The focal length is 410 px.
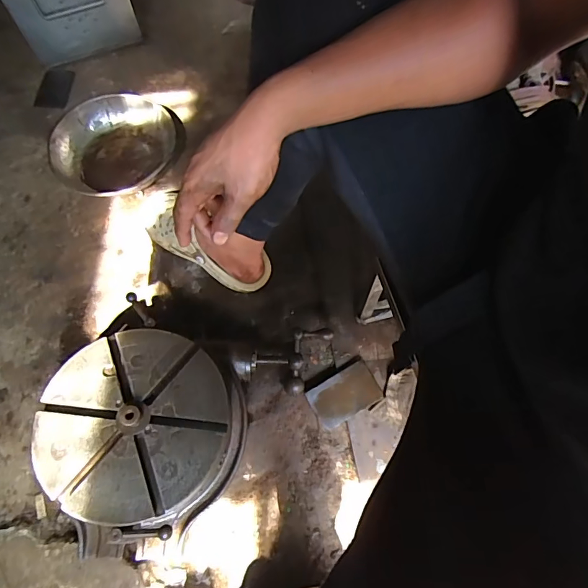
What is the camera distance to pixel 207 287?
763 mm

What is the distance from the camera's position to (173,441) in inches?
20.86

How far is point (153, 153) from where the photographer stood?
910 mm

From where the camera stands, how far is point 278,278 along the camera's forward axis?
76.8 cm

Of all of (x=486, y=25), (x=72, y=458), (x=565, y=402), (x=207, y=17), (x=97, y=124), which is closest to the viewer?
(x=565, y=402)

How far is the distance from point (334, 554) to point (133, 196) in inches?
29.73

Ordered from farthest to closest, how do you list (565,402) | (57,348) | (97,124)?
(97,124) → (57,348) → (565,402)

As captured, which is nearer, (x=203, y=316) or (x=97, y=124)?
(x=203, y=316)

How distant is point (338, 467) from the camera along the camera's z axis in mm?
640

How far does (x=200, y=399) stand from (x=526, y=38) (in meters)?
0.514

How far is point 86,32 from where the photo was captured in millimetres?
1046

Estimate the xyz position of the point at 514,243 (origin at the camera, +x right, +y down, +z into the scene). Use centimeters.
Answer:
(16.1, -3.7, 29.5)

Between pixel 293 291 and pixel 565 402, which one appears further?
pixel 293 291

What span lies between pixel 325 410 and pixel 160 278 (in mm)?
396

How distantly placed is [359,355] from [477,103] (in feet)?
1.478

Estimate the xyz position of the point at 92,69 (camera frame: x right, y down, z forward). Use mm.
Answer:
(-542, -605, 1091)

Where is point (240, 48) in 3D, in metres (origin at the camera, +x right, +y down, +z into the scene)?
(-0.148, -0.677, 1.117)

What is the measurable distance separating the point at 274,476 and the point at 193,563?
164 mm

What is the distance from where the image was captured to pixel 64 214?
86.2 centimetres

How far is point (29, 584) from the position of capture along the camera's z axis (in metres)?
0.559

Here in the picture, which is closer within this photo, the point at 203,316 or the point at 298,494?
the point at 298,494

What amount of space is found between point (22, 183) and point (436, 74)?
923 millimetres

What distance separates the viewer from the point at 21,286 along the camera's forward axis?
775mm
